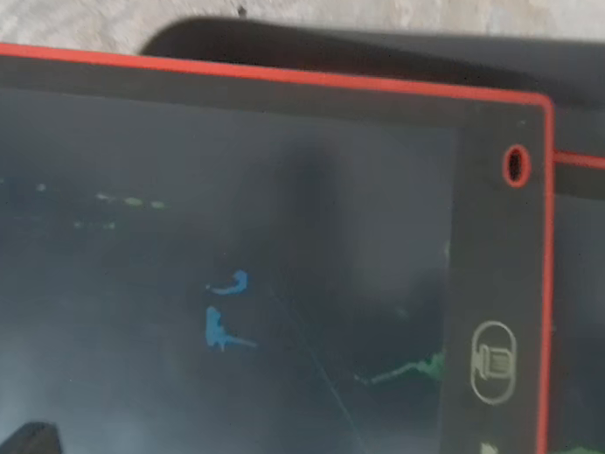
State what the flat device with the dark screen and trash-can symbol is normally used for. writing and drawing
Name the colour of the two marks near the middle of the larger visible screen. The two marks are blue.
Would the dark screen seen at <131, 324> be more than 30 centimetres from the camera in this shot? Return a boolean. false
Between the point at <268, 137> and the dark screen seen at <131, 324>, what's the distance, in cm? 5.9
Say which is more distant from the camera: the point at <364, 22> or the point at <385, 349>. point at <364, 22>
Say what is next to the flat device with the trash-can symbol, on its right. Another similar red-edged device is next to it on the right.
